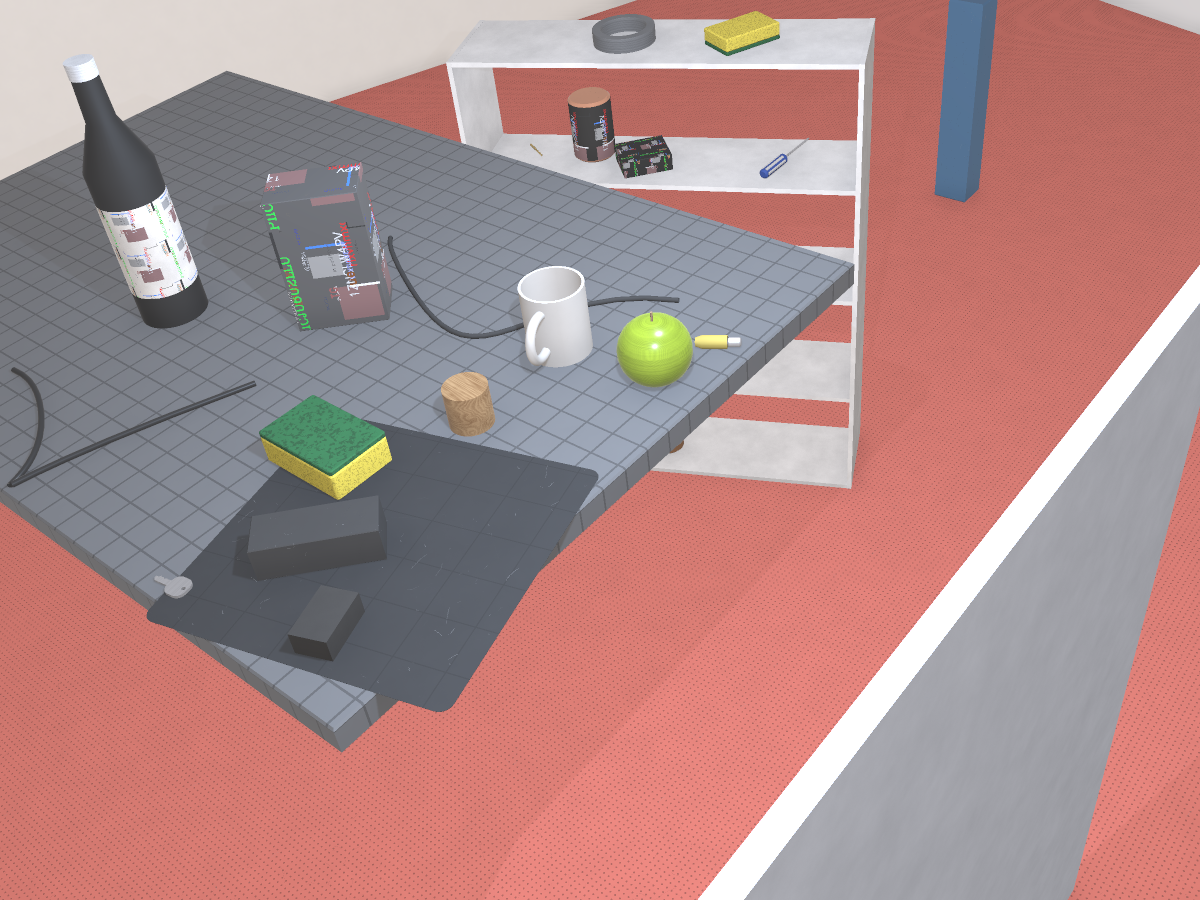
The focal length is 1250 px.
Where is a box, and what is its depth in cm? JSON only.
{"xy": [317, 538], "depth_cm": 106.5}
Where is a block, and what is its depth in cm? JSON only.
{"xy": [326, 623], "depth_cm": 100.6}
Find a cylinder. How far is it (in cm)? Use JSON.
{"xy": [468, 404], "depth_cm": 118.2}
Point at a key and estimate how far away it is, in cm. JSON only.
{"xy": [175, 586], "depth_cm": 108.7}
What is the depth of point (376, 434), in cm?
116.6
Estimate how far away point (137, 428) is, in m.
1.266
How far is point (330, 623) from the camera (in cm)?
100.6
